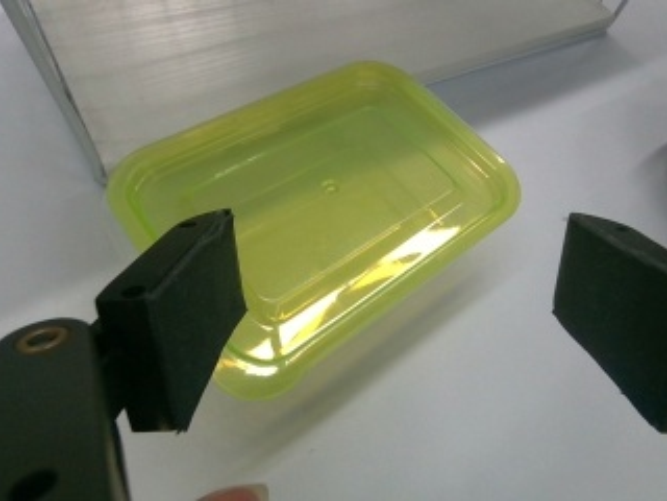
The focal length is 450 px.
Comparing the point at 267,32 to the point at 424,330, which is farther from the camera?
the point at 267,32

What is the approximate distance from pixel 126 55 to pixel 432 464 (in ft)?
0.859

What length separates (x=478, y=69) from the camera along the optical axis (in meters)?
0.309

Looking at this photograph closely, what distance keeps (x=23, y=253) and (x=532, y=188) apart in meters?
0.264

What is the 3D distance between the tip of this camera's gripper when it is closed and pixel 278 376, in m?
0.060

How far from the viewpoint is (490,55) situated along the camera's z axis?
0.305 meters

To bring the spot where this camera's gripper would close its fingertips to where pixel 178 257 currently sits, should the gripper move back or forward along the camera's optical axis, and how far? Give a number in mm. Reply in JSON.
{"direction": "back", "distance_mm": 27}

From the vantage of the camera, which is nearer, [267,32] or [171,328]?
[171,328]

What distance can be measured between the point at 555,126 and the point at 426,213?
17.1 centimetres

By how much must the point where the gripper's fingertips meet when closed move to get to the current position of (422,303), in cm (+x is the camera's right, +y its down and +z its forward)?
(2.4, 1.9, 10.4)

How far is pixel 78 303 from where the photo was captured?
0.198 meters

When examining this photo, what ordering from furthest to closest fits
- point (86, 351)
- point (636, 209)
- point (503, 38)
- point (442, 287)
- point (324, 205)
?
point (503, 38) → point (636, 209) → point (442, 287) → point (324, 205) → point (86, 351)

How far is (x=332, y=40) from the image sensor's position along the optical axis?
0.941 ft

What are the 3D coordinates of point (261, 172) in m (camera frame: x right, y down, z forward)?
(-0.029, -0.032, 0.190)

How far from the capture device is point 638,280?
79 mm

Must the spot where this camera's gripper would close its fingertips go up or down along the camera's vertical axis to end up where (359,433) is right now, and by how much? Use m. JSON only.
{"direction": "down", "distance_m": 0.067}

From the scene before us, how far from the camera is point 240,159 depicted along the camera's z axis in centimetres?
19.3

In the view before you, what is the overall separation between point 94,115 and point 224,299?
0.184 m

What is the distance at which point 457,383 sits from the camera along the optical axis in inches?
7.74

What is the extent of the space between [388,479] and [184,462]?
77mm

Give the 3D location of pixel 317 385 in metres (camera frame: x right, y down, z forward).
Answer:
(-0.006, 0.056, 0.190)

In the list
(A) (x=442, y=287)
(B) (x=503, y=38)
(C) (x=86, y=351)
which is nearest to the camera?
(C) (x=86, y=351)

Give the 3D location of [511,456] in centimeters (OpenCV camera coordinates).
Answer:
(7.4, 8.6, 18.2)

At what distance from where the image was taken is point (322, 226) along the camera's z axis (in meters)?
0.178

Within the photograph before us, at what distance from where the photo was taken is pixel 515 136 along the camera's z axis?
0.933 ft

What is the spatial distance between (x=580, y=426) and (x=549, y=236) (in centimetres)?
10.2

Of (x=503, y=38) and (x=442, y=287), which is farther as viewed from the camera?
(x=503, y=38)
